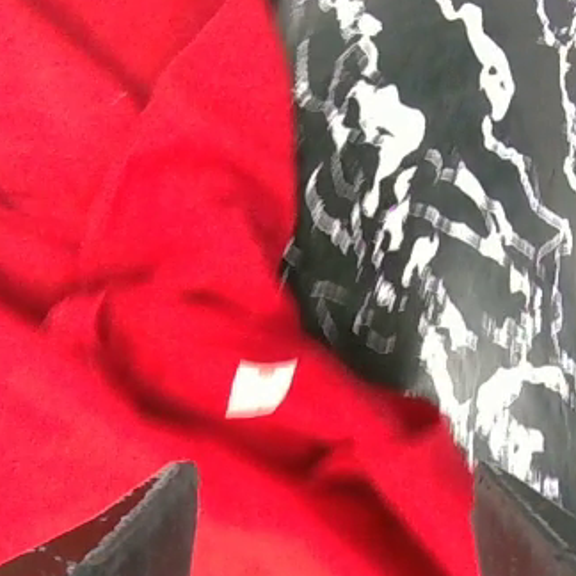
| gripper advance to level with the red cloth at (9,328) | 0.160 meters. |
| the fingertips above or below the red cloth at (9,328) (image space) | Below. |
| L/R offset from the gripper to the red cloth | 0.159 meters left. |
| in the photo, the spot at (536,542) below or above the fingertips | Below. |
